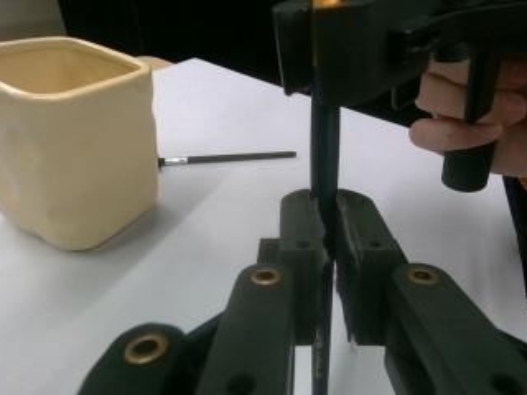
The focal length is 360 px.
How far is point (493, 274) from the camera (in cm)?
28.6
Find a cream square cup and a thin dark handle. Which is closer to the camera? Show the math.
Cream square cup: pixel (56, 139), depth: about 17.7 cm
Thin dark handle: pixel (323, 148), depth: about 8.5 cm
Depths: 8.5 < 17.7
Answer: thin dark handle
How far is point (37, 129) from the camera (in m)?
0.172
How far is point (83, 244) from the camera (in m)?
0.223
